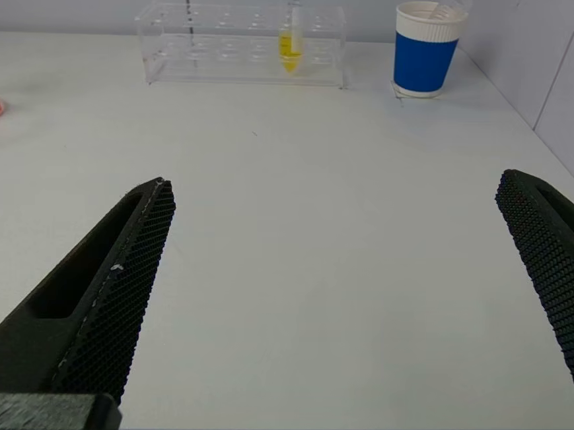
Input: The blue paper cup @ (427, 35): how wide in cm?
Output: Approximately 6.4 centimetres.
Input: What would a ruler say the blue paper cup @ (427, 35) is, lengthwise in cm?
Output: Roughly 11.1 centimetres.
